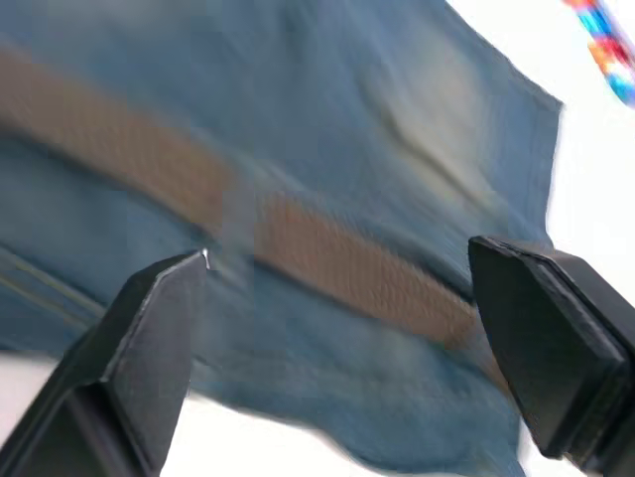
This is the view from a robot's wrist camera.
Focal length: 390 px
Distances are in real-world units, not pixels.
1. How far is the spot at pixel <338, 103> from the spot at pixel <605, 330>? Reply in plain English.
21.9 centimetres
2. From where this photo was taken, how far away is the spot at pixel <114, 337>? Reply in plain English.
Its depth is about 6.4 centimetres.
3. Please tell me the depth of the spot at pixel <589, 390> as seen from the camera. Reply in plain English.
Approximately 6.1 centimetres.
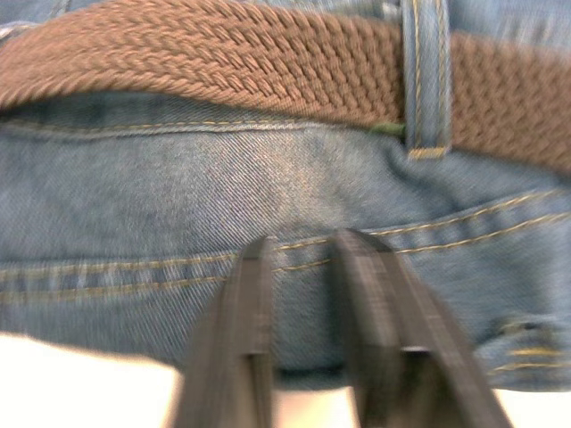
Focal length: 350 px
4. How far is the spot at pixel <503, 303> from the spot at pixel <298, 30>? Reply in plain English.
9.7 centimetres
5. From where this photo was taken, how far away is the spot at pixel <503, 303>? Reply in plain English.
Its depth is about 9.7 centimetres.
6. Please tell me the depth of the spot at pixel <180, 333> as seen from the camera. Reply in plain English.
Approximately 9.8 centimetres.
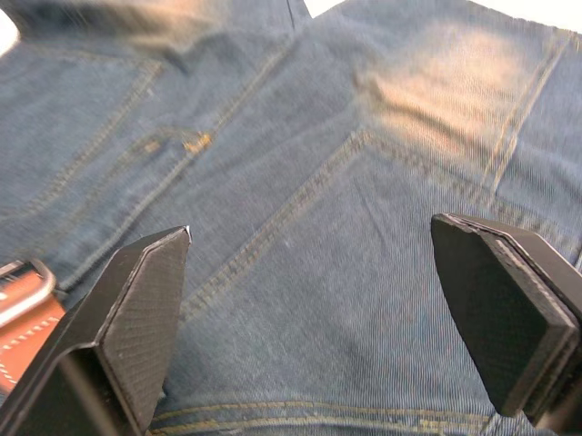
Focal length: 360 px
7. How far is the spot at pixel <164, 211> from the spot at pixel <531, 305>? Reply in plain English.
20.8 centimetres
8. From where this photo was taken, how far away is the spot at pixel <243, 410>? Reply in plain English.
Its depth is about 16.7 centimetres.
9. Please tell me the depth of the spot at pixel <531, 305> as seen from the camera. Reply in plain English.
Approximately 6.3 centimetres.
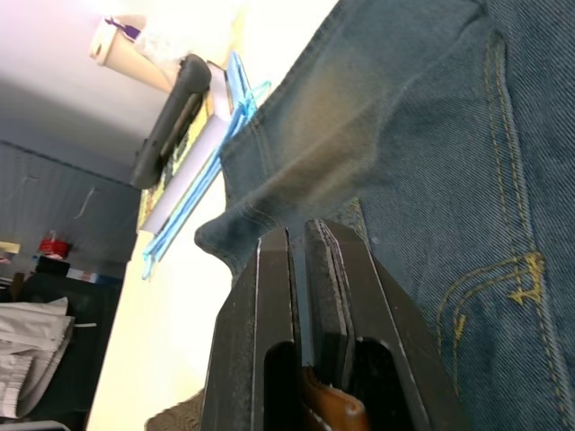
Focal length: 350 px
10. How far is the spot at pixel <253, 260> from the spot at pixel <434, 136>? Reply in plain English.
11.8 centimetres
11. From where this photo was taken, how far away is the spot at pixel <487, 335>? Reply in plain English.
Its depth is about 10.5 centimetres.
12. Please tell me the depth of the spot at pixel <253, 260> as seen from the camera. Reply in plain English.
Approximately 7.5 centimetres.
